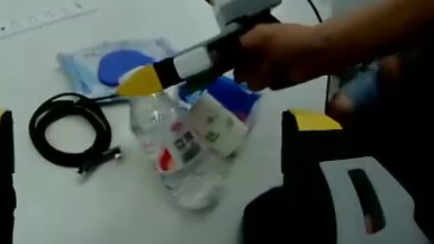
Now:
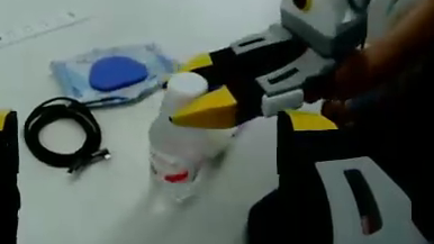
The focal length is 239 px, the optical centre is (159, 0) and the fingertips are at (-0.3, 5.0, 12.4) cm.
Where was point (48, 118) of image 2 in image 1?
[55, 115]
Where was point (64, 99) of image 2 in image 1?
[72, 95]
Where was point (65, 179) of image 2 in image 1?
[75, 179]
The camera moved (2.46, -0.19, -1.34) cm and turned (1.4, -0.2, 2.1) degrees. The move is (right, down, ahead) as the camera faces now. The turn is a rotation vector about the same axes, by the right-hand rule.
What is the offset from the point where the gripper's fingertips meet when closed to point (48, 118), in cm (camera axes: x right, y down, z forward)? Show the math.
Same point in image 1: (55, 115)
Lens distortion: too large to triangulate
Depth ≈ 29.2 cm
Right of the camera ≈ -16.2 cm
Down from the camera ≈ 17.3 cm
From the fingertips = (right, down, depth) − fingertips = (-16.2, 17.3, 29.2) − (-0.3, 5.0, 12.4) = (-15.9, 12.3, 16.8) cm
Between the fingers? no
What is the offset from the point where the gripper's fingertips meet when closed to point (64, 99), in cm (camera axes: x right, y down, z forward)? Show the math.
Same point in image 1: (72, 95)
Lens distortion: too large to triangulate
Depth ≈ 32.5 cm
Right of the camera ≈ -14.6 cm
Down from the camera ≈ 15.3 cm
From the fingertips = (right, down, depth) − fingertips = (-14.6, 15.3, 32.5) − (-0.3, 5.0, 12.4) = (-14.3, 10.3, 20.1) cm
Between the fingers? no
